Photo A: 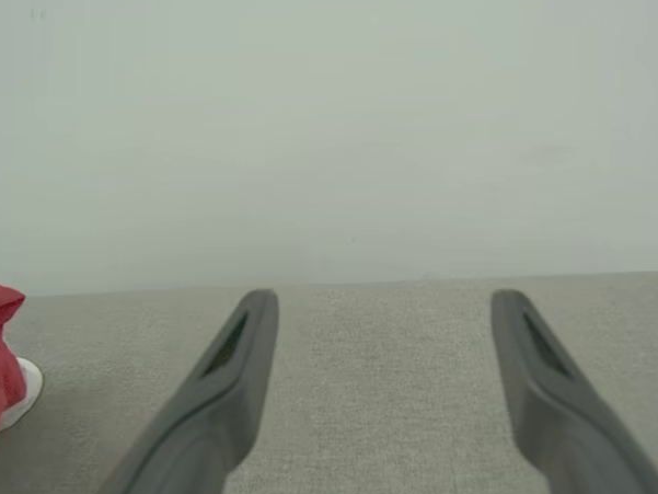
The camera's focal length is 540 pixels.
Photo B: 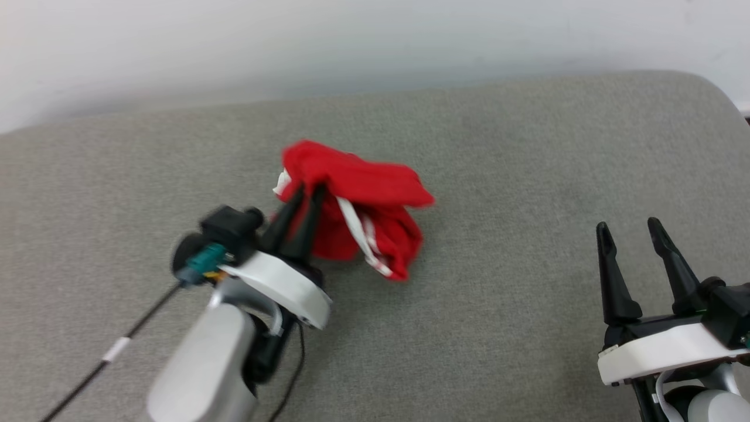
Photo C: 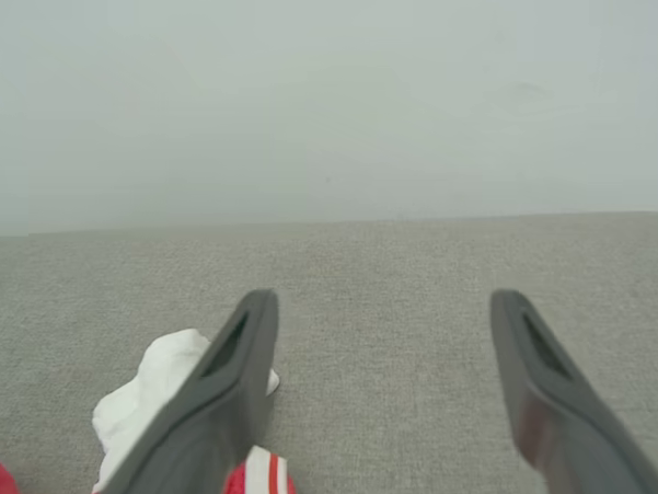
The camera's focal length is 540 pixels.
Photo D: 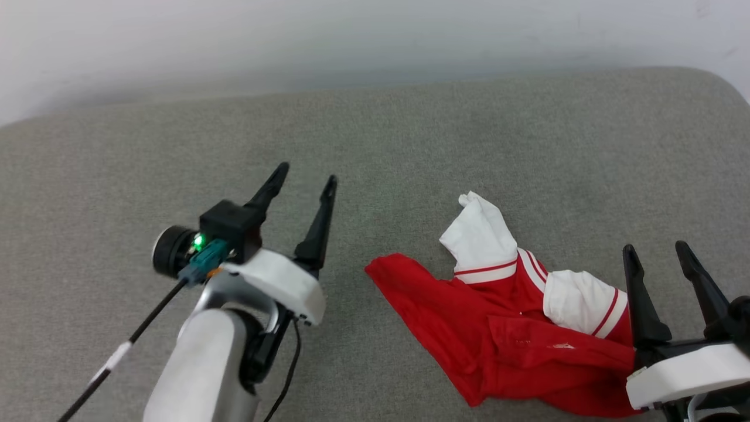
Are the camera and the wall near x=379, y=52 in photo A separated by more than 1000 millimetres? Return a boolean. False
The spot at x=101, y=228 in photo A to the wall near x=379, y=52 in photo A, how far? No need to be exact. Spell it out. Four hundred six millimetres.
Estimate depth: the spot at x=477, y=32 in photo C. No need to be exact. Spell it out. Five hundred sixty-three millimetres.
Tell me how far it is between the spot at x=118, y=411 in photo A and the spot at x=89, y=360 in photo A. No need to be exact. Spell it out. Seventy-seven millimetres.
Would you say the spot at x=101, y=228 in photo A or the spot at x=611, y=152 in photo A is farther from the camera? The spot at x=101, y=228 in photo A.
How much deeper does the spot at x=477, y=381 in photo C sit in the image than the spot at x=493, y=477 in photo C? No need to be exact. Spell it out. Fifty-one millimetres.
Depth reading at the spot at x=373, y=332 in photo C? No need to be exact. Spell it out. Three hundred forty-one millimetres.
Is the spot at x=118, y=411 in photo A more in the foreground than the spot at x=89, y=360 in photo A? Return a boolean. True
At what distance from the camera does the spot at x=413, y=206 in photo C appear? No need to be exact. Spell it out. Six hundred sixty-seven millimetres.
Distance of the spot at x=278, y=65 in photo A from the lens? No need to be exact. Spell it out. Five hundred eighty-seven millimetres.
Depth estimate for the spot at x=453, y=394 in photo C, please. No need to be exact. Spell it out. Two hundred eighty-nine millimetres.
